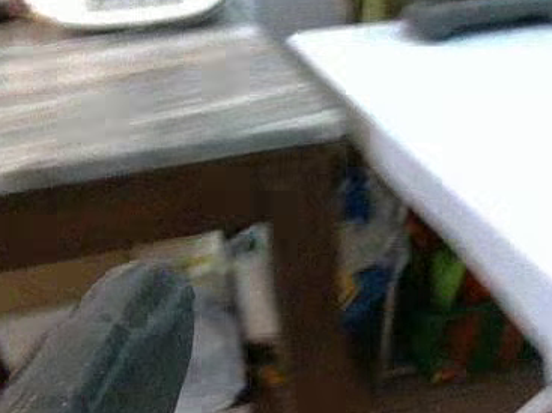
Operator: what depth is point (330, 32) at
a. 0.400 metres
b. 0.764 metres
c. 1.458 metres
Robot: b
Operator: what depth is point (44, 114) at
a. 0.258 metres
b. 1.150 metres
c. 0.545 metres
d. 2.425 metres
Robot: c
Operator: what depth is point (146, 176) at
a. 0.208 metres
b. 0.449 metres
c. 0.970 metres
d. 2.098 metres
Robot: b
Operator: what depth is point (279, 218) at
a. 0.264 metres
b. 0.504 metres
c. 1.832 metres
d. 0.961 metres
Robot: b
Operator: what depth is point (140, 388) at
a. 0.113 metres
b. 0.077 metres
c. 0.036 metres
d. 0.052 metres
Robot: b
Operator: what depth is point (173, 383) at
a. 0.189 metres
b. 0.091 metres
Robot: b
